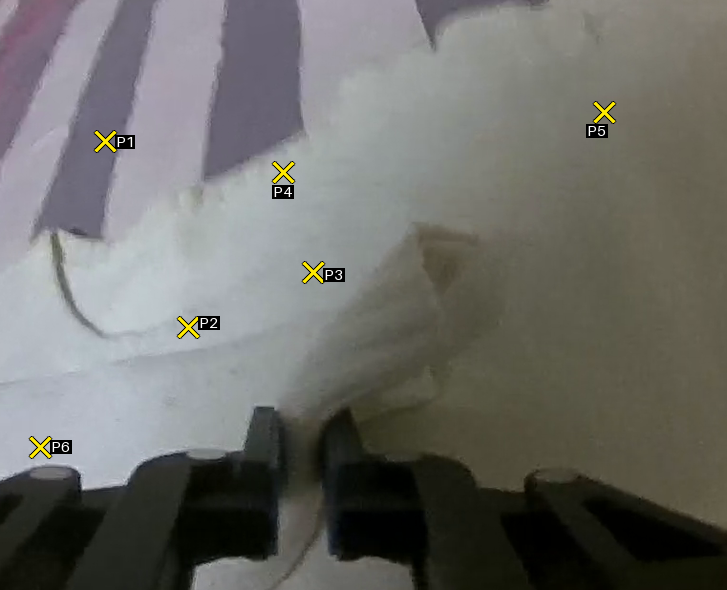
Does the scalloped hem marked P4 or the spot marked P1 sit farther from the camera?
the spot marked P1

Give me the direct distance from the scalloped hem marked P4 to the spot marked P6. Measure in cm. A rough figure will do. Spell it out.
thirteen centimetres

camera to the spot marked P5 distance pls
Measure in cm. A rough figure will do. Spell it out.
twenty centimetres

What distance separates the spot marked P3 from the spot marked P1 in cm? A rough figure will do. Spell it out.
nineteen centimetres

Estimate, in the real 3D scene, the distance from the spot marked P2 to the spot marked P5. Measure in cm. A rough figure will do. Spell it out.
fourteen centimetres

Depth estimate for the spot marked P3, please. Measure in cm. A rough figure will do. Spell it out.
twenty-one centimetres

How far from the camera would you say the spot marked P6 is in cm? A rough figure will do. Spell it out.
twenty-two centimetres

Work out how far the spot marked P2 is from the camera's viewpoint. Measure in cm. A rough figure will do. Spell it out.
twenty-two centimetres

